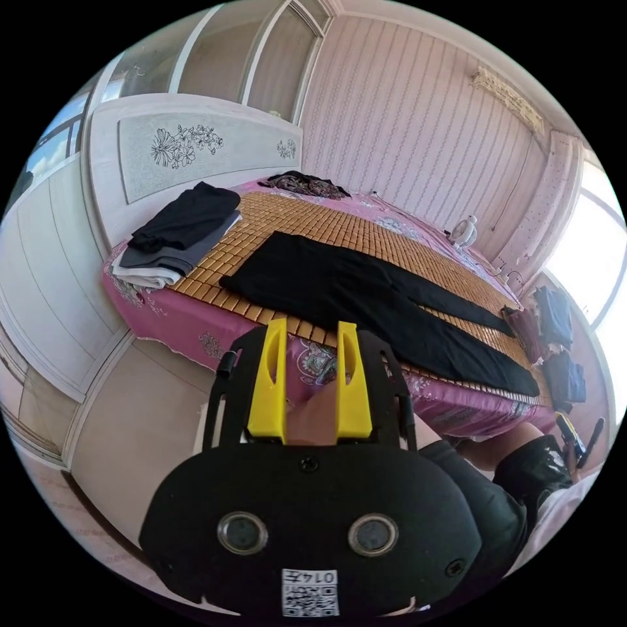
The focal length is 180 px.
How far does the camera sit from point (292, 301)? 0.340 m
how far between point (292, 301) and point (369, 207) 1.263 m
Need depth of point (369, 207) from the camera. 1.199 m
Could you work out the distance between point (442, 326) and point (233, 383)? 0.472 m
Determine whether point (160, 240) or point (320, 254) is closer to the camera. point (160, 240)
